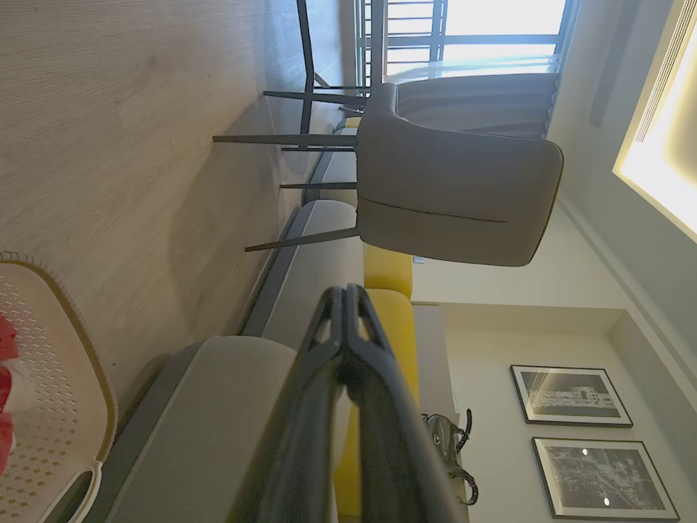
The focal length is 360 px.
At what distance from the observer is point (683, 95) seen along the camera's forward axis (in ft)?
6.966

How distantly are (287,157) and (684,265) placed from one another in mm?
2664

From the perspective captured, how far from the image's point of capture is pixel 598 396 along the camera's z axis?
231.9cm

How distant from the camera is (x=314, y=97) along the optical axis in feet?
4.483

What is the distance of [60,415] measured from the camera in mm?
450

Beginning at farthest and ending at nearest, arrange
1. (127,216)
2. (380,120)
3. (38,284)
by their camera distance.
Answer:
1. (380,120)
2. (127,216)
3. (38,284)

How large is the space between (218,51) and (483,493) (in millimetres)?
2376

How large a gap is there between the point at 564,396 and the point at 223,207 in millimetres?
2458

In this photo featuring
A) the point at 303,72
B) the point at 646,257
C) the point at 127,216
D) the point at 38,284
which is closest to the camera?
the point at 38,284

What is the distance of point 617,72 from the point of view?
2912mm

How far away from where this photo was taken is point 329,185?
1567 millimetres

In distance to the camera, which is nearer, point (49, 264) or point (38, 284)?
point (38, 284)

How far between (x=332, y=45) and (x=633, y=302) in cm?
290.4

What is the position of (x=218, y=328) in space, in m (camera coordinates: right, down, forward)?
(-0.384, 0.197, 1.053)

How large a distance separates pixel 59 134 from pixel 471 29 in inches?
153.76

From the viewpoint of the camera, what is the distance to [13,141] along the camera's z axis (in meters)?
0.460

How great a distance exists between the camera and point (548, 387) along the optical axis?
240.1 centimetres

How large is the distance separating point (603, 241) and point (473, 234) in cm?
280.8

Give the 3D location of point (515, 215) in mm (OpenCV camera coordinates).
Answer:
(446, -125, 939)

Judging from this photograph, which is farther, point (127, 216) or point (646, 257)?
point (646, 257)

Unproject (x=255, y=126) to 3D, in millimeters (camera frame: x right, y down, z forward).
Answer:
(-339, -494, 1280)

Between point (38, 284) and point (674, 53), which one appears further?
point (674, 53)

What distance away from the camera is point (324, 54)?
2.203 m
